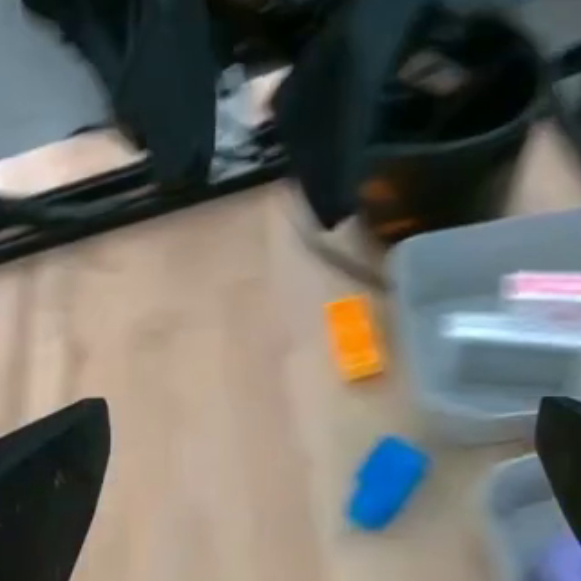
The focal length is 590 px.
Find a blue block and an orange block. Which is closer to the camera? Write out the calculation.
Blue block: pixel (393, 469), depth ≈ 38.2 cm
Orange block: pixel (357, 350), depth ≈ 45.3 cm
Comparison: 38.2 < 45.3
Closer: blue block
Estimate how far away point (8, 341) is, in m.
0.572
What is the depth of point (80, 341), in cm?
55.0
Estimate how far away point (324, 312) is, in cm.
50.3
